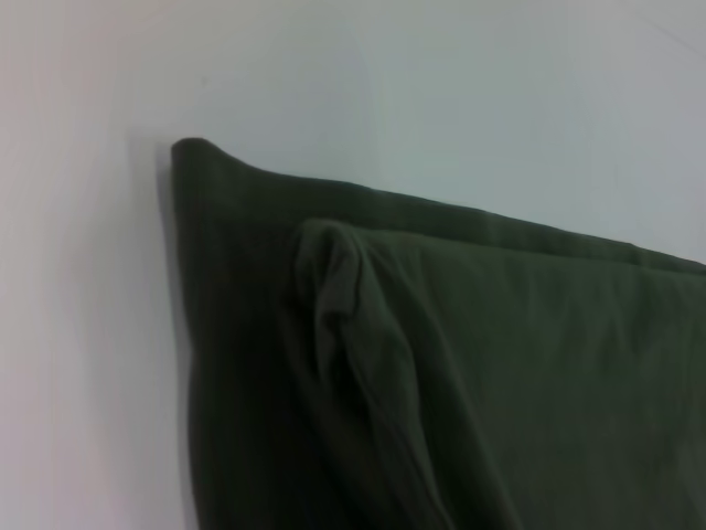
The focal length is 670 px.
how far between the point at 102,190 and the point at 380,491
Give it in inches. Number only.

4.7

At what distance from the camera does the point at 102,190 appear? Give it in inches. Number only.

7.4

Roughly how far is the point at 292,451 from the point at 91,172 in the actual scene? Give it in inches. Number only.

3.8

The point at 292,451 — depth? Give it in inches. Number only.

7.6

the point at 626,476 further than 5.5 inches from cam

yes

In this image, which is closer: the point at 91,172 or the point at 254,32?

point at 91,172

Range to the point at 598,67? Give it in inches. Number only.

17.3

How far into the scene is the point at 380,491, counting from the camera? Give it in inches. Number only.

7.9

